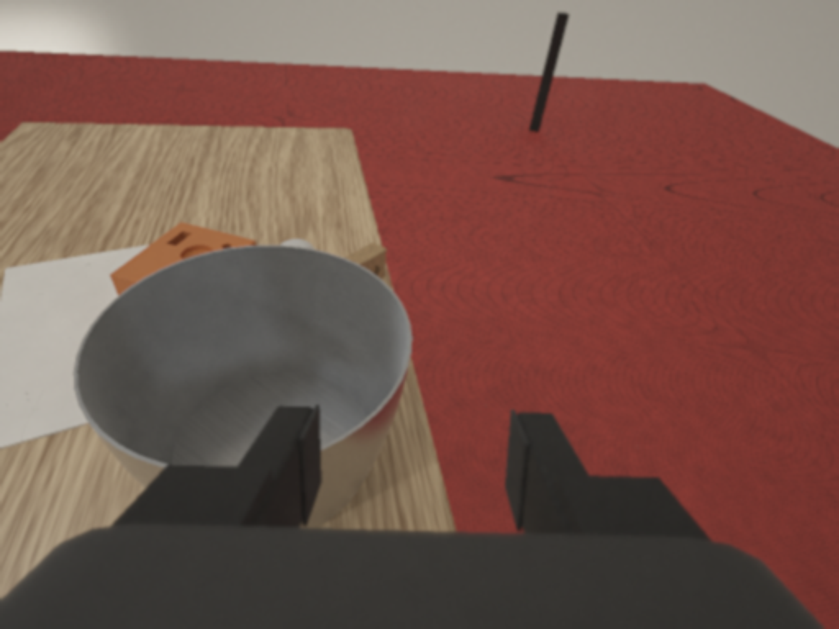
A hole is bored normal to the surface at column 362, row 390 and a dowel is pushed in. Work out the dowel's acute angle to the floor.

About 15 deg

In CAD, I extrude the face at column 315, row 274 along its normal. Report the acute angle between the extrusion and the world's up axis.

About 85 deg

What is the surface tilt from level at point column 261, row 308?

About 80 deg

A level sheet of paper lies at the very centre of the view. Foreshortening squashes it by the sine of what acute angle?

About 41 deg

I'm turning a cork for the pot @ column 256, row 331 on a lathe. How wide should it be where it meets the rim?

About 195 mm

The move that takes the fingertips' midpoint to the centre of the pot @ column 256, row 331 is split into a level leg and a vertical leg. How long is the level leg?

About 174 mm

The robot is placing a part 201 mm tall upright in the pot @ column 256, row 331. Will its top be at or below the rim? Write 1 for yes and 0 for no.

0

